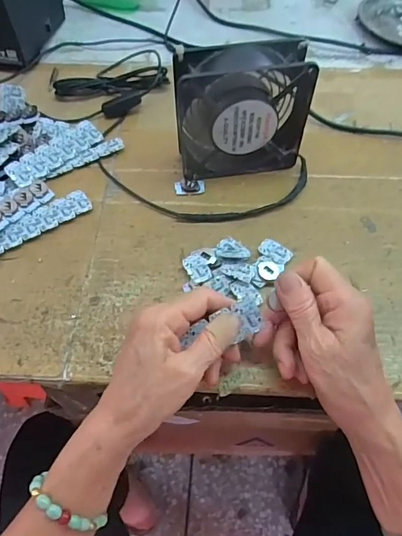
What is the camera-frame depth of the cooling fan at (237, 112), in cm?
39.0
